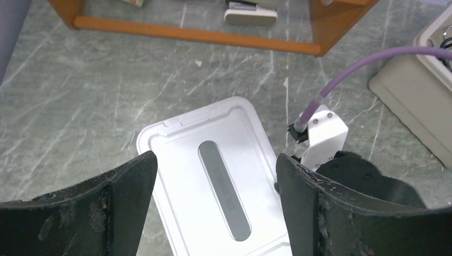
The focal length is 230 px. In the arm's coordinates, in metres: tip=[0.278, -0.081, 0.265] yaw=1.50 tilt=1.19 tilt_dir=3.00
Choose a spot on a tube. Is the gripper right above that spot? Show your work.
Tube: at (316, 101)
Spot straight below the gripper: (195, 182)
Gap right in the image: about 0.124 m
Gap up in the image: about 0.081 m
Image right, in the arm's axes = (cos(yaw), sin(yaw)) = (cos(1.50), sin(1.50)) = (0.071, 0.997)
Image up, in the arm's axes = (-sin(yaw), cos(yaw)) = (-0.997, 0.071)
Move = gap right * image right + gap up * image up = 0.124 * (0.071, 0.997) + 0.081 * (-0.997, 0.071) = (-0.072, 0.129) m
New position = tip + move = (0.278, -0.081) + (-0.072, 0.129) = (0.206, 0.048) m
Distance to move = sqrt((-0.072)^2 + 0.129^2) = 0.148 m
Lined up (within 0.02 m)? 0.148 >= 0.02, so no
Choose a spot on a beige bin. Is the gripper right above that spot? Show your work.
Beige bin: at (410, 85)
Spot straight below the gripper: (195, 182)
Gap right in the image: about 0.362 m
Gap up in the image: about 0.167 m
Image right, in the arm's axes = (cos(yaw), sin(yaw)) = (cos(1.50), sin(1.50)) = (0.071, 0.997)
Image up, in the arm's axes = (-sin(yaw), cos(yaw)) = (-0.997, 0.071)
Move = gap right * image right + gap up * image up = 0.362 * (0.071, 0.997) + 0.167 * (-0.997, 0.071) = (-0.141, 0.373) m
New position = tip + move = (0.278, -0.081) + (-0.141, 0.373) = (0.137, 0.292) m
Distance to move = sqrt((-0.141)^2 + 0.373^2) = 0.399 m
Lined up (within 0.02 m)? 0.399 >= 0.02, so no
